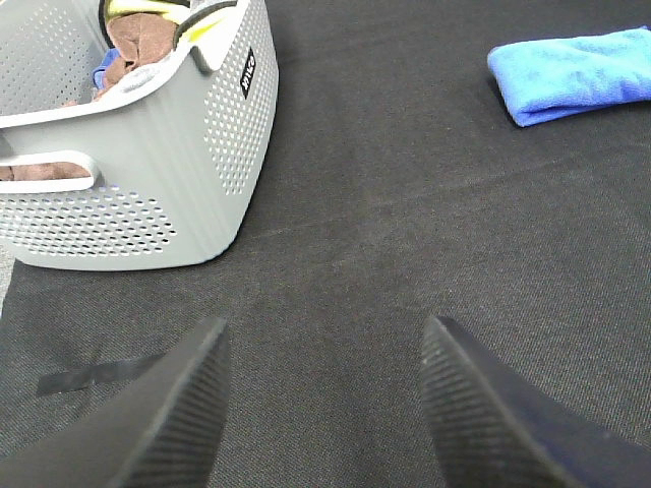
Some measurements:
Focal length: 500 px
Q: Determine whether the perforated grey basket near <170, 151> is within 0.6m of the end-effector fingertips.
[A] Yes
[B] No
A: [A] Yes
